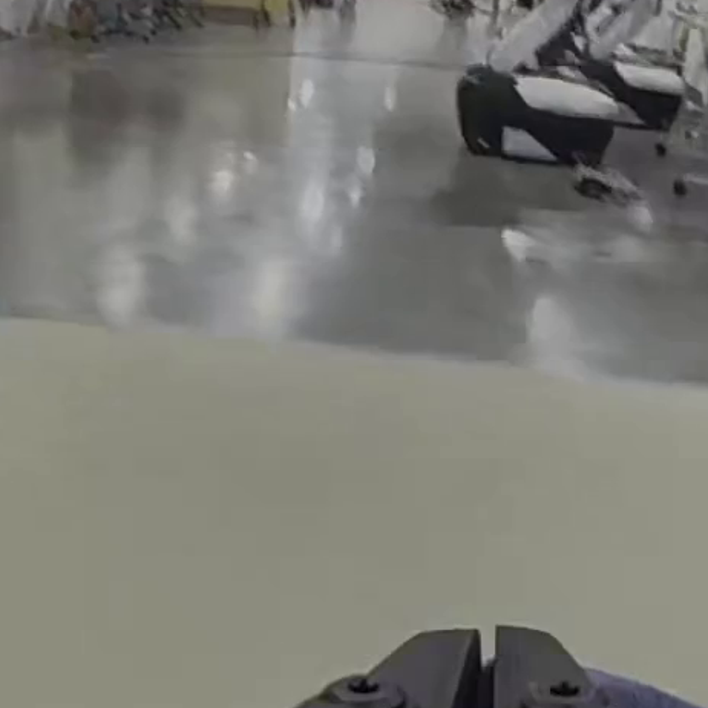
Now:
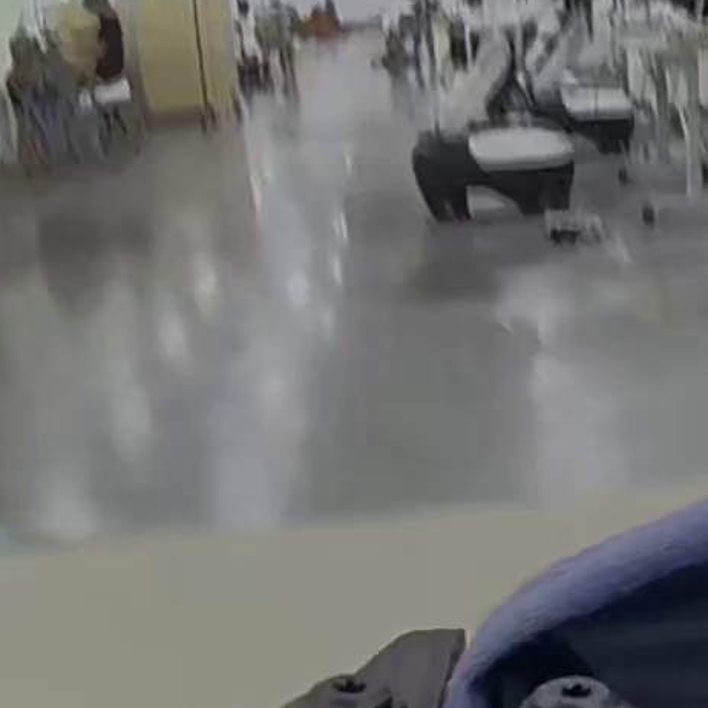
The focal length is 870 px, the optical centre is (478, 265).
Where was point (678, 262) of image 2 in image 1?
[700, 236]
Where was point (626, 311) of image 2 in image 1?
[640, 269]
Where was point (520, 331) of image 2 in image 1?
[531, 267]
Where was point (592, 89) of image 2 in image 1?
[646, 65]
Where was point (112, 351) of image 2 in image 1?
[119, 211]
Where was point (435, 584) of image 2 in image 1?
[416, 422]
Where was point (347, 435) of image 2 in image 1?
[340, 328]
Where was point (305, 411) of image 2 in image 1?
[303, 298]
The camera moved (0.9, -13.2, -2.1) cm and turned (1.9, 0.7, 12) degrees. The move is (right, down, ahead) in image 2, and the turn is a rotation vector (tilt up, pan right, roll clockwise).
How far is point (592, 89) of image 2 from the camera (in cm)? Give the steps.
Same point in image 1: (646, 65)
Lens distortion: small
Corrected for the turn = (646, 65) rotated by (-1.9, -0.7, -12) degrees = (592, 66)
Parallax in y = 66 - 89 = -23 px
Pixels from centre = 66 - 265 = -199 px
Depth = (focal length * move down - pixels from centre * move ahead) / parallax = (870 * (-13.2) - (-199) * (-2.1)) / (-23) = (-11484 - 417.9) / (-23) = -11901.9 / (-23) = 517.5 cm
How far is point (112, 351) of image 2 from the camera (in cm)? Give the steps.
Same point in image 1: (119, 211)
Lens distortion: too large to triangulate
Depth by eye: about 284.4 cm
